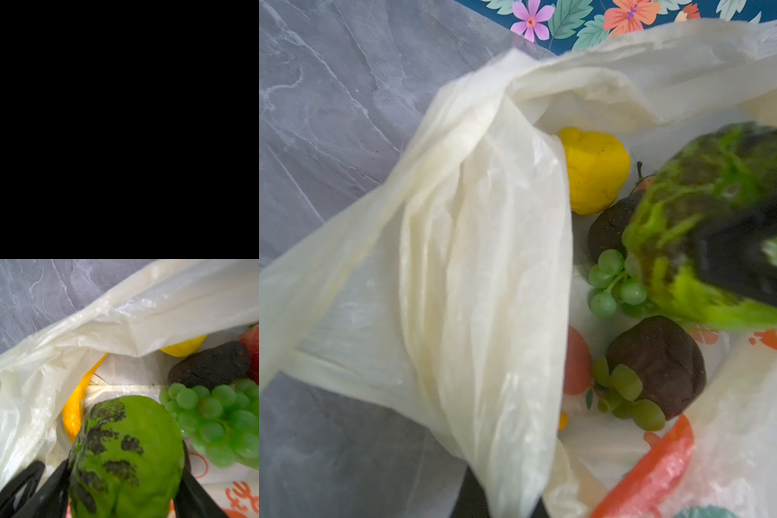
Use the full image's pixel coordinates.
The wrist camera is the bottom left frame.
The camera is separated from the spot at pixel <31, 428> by 4.2 inches.
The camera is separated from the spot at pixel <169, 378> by 7.0 inches.
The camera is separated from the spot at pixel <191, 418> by 5.2 inches.
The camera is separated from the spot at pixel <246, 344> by 6.7 inches.
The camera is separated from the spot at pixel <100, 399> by 8.3 inches.
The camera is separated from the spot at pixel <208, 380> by 6.3 inches.
